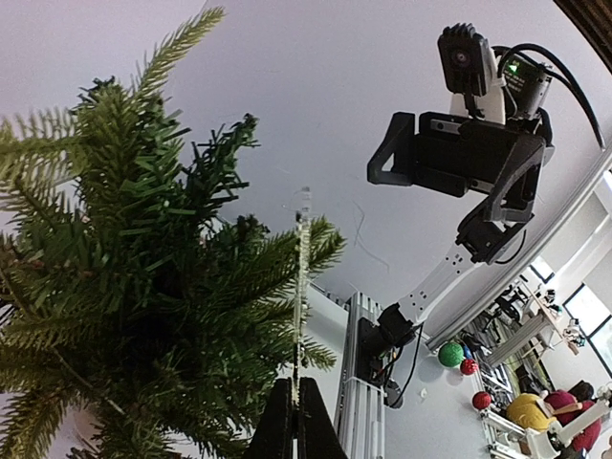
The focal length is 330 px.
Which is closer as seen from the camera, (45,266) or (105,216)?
(45,266)

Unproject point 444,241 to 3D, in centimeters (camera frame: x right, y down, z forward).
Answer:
(37.7, 4.5, 78.0)

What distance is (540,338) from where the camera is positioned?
365.2 cm

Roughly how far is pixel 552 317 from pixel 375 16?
3.670 metres

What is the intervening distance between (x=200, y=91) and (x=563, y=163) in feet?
3.083

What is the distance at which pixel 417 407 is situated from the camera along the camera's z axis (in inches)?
25.55

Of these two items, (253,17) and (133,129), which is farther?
(253,17)

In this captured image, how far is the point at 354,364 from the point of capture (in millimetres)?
651

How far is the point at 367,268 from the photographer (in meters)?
0.844

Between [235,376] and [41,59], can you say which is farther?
[41,59]

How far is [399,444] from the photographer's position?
1.738 feet

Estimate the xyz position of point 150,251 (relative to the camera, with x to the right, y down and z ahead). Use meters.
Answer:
(-0.062, 0.012, 0.128)

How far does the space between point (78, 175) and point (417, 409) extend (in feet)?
2.609

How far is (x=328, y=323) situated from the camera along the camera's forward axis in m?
0.739

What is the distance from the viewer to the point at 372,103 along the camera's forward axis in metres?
0.678

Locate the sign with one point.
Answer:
(303,288)

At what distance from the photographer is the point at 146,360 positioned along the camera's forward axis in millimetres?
113

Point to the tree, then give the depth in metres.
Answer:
[125,288], 0.113 metres

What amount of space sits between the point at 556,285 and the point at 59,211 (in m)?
5.420
